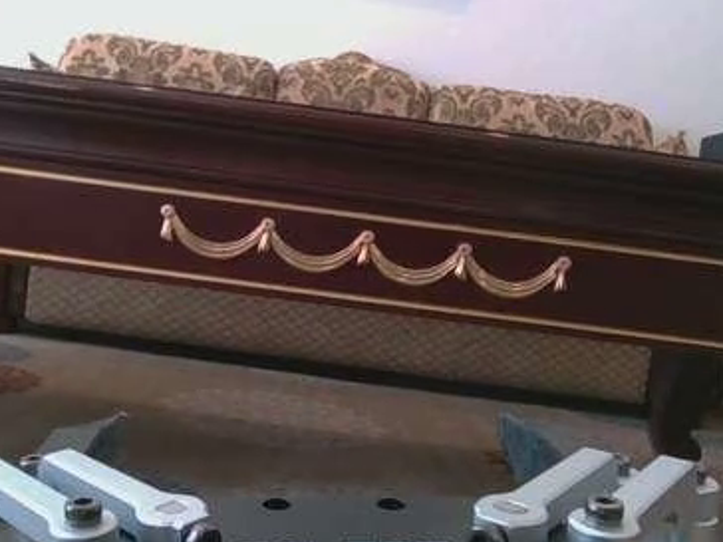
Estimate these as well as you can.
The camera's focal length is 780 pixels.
> Is the surface at (424,114) set back farther from the camera than the surface at (441,261)?
yep
> The surface at (388,374) vs the surface at (213,237): is the first one farther from the camera?
yep
> Quick one: depth of the surface at (4,314)? A rough figure will do. Spell it out.
one hundred ninety-six centimetres
> distance from camera to the surface at (451,358)? A rough figure will do. Spell it out.
two hundred seven centimetres
> Where along the depth axis is the surface at (201,421), counting from the camera? A rough figure will do. Spell it out.
one hundred forty-four centimetres
> how far away is the surface at (451,358) from the surface at (424,114)
A rough figure will do. Spell it out.
ninety-five centimetres
> Based on this photo, what's the distance between the surface at (4,314) and the surface at (213,237)? A rough figure will do. Spell it out.
one hundred thirty-six centimetres
